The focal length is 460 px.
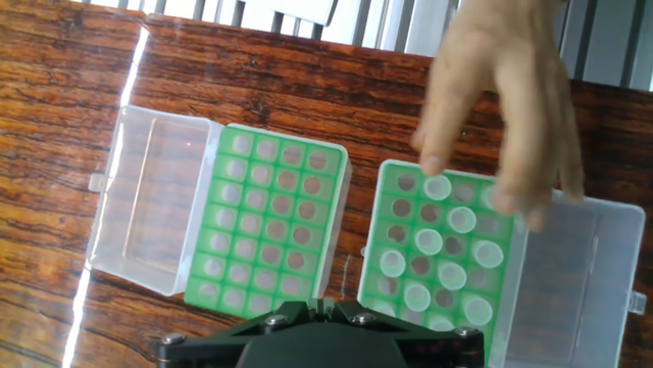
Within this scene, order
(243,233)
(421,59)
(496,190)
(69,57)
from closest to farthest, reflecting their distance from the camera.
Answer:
(496,190)
(243,233)
(421,59)
(69,57)

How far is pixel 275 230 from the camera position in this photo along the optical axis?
30.1 centimetres

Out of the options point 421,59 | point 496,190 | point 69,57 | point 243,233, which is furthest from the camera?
point 69,57

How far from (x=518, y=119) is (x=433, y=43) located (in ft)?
0.629

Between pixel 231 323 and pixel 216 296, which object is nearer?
pixel 216 296

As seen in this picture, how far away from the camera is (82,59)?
1.532ft

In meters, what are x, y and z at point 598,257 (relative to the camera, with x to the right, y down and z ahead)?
(0.203, 0.058, 0.349)

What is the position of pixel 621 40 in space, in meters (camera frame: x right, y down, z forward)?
(0.261, -0.124, 0.413)

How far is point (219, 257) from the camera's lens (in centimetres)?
30.5

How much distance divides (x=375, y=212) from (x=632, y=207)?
7.04 inches

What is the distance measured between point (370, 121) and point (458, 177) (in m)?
0.163

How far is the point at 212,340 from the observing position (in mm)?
129

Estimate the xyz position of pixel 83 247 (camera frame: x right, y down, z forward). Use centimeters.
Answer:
(-24.5, 6.8, 46.1)

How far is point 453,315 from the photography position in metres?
0.282

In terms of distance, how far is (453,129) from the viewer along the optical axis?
27.1cm

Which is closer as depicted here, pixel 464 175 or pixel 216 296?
pixel 464 175

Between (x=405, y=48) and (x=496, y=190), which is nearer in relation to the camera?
(x=496, y=190)

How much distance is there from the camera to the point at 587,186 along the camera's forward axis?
0.409m

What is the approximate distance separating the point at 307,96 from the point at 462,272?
0.773ft

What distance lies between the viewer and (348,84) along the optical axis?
43.6cm

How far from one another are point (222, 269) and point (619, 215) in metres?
0.278

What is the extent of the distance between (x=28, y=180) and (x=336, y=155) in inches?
13.98

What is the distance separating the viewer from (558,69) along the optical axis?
0.282 m
